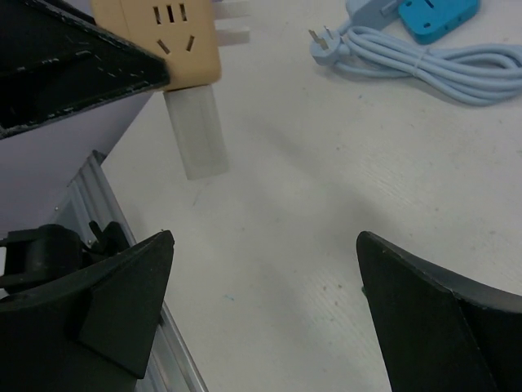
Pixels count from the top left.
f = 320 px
To approach the plug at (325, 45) from its side facing toward the gripper, should you come in from the left or right, in the camera's view?
left
Claim one: the plug sits left of the socket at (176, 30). Claim two: the plug sits right of the socket. Which claim is false, the second claim or the first claim?
the first claim
Rebuilding this photo as paper cutout layers, should the plug be placed in front of the socket?
no
If a background remover erased everything farther away than the nearer of the plug and the socket, would the plug be erased?
yes
When the gripper slides sideways to push the socket, which side of the gripper leads, right or left, from the camera's view?
left
